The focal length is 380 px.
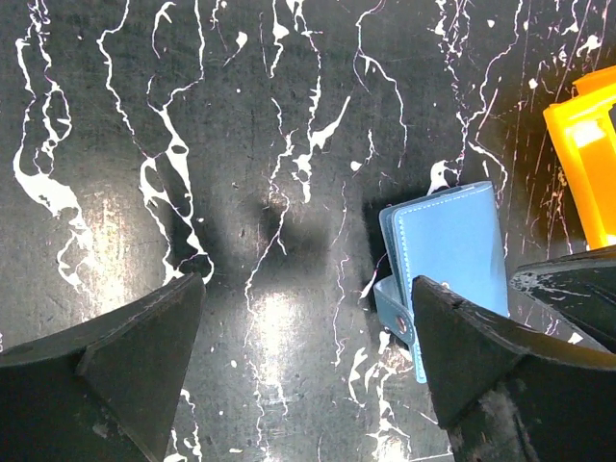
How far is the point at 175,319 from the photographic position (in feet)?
0.390

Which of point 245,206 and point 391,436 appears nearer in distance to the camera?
point 245,206

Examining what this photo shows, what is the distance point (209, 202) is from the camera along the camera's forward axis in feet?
0.654

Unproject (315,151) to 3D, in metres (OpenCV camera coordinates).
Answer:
(0.003, -0.047, 0.211)

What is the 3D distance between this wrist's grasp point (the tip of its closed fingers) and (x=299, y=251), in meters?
0.068

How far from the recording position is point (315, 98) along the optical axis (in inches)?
8.19

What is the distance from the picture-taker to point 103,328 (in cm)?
8.7

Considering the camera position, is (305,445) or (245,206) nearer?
(245,206)

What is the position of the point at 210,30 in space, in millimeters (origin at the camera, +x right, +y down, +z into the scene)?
(-50, -104, 189)

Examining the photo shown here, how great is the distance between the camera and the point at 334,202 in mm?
218

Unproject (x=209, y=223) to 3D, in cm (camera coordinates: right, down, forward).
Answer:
(-5.3, -0.6, 20.1)

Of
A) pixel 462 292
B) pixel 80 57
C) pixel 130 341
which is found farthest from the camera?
pixel 462 292

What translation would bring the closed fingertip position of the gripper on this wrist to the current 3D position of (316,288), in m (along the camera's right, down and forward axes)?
(0.006, 0.012, 0.072)

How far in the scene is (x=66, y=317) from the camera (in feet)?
0.615

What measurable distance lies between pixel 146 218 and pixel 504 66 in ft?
0.771

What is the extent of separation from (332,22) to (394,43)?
0.038m

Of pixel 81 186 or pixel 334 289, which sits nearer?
pixel 81 186

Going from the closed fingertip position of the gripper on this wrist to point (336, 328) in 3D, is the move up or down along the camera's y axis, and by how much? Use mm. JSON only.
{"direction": "down", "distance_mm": 38}

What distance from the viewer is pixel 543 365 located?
66 millimetres

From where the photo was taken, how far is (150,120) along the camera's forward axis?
0.187 m

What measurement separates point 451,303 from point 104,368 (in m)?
0.092

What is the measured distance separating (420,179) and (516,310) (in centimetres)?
12.2

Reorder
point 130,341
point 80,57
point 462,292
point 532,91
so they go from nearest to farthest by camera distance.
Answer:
point 130,341
point 80,57
point 462,292
point 532,91

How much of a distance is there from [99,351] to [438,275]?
0.176 meters

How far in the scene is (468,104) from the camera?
234 mm

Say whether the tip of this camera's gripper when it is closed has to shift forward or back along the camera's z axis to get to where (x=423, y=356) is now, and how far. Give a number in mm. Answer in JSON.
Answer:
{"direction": "back", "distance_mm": 19}

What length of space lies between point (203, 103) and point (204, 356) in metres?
0.137
